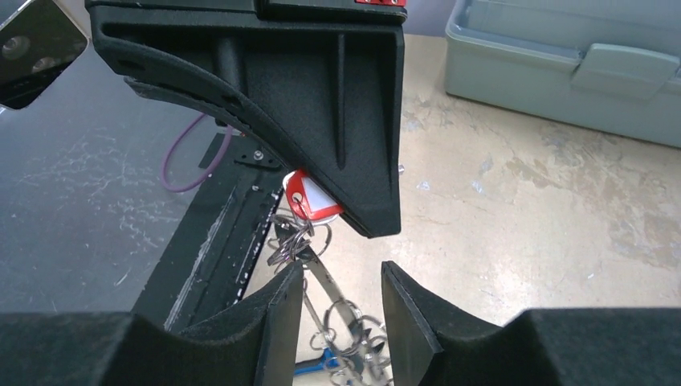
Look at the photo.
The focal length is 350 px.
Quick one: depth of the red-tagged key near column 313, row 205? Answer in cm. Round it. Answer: 14 centimetres, roughly.
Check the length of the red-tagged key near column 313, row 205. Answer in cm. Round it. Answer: Maybe 2 centimetres.
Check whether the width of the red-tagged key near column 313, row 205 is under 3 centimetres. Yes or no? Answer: yes
